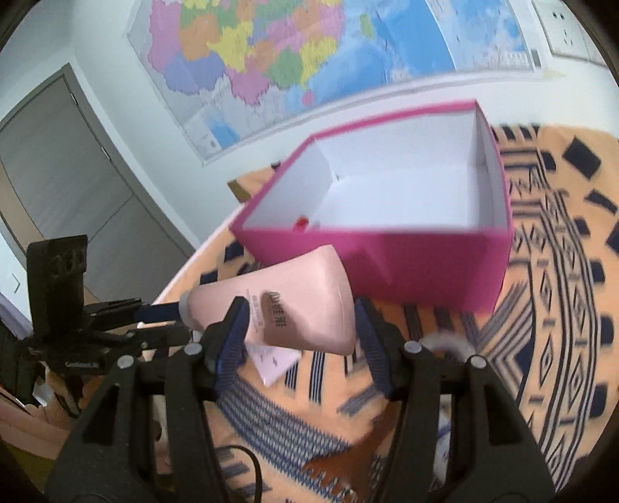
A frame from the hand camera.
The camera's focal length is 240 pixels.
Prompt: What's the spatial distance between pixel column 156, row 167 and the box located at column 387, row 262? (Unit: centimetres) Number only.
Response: 126.0

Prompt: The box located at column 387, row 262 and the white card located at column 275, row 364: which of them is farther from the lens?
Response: white card

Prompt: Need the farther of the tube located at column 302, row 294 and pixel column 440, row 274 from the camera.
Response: pixel column 440, row 274

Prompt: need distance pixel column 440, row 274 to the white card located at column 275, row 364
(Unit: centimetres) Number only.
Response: 18.0

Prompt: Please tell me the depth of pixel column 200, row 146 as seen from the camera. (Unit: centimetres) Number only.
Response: 69.5

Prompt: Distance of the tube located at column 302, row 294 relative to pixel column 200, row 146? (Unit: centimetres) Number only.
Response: 74.7

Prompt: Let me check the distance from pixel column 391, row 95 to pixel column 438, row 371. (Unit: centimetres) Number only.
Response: 38.8

